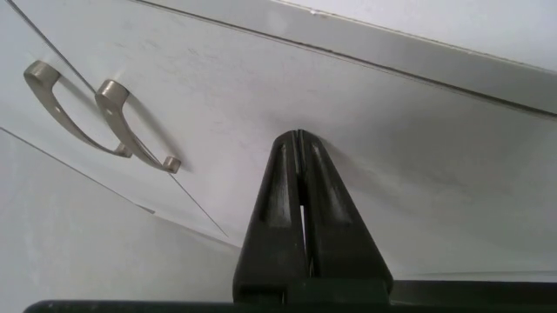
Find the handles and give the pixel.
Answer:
[114,122]

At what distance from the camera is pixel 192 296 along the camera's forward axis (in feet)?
2.284

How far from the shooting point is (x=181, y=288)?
0.704m
